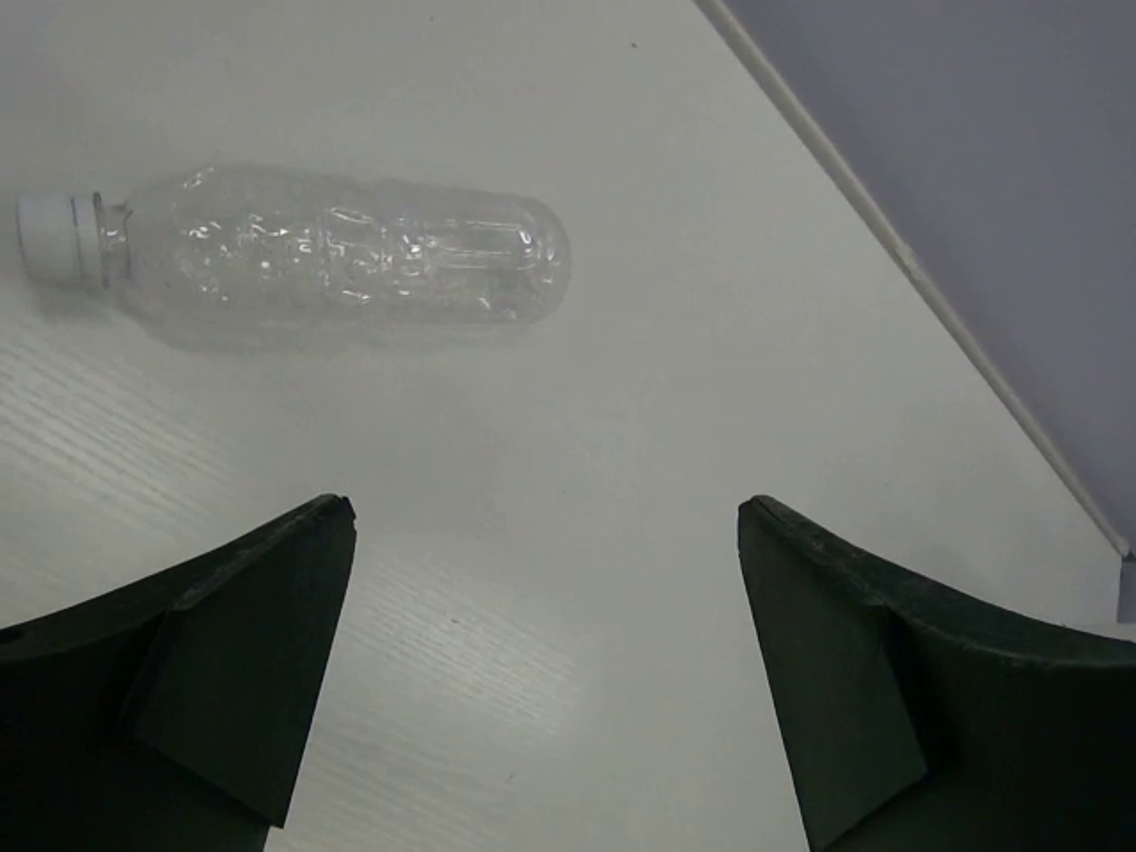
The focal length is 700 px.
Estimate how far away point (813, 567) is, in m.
0.108
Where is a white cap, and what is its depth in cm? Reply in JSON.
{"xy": [61, 252], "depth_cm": 22.3}
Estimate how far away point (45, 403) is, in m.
0.245
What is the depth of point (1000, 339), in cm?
68.4
